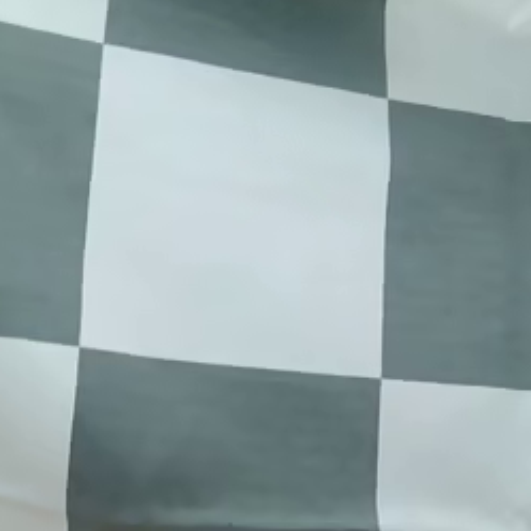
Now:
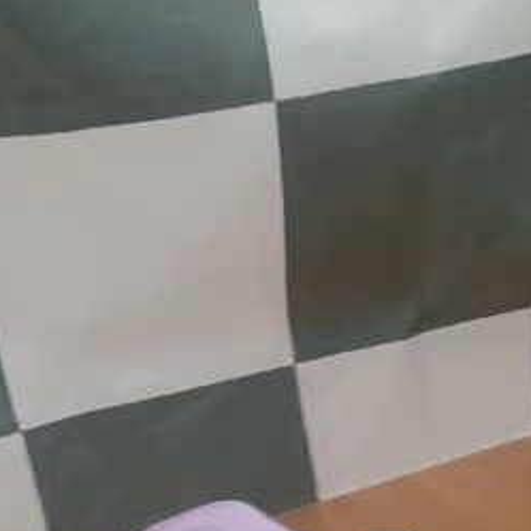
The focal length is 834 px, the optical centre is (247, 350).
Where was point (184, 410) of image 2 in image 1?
out of view
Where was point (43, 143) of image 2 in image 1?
out of view
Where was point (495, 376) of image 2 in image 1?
out of view
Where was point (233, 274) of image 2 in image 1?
out of view
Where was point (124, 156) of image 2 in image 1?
out of view
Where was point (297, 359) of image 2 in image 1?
out of view
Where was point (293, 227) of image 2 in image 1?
out of view
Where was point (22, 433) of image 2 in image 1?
out of view
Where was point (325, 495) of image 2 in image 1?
out of view
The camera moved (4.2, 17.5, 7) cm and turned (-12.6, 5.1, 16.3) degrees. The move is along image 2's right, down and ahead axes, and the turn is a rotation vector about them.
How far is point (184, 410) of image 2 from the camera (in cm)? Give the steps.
Same point in image 1: out of view, so can't triangulate
Estimated depth ~ 45.6 cm
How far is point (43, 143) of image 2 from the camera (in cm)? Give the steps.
Same point in image 1: out of view, so can't triangulate
Estimated depth ~ 38.1 cm
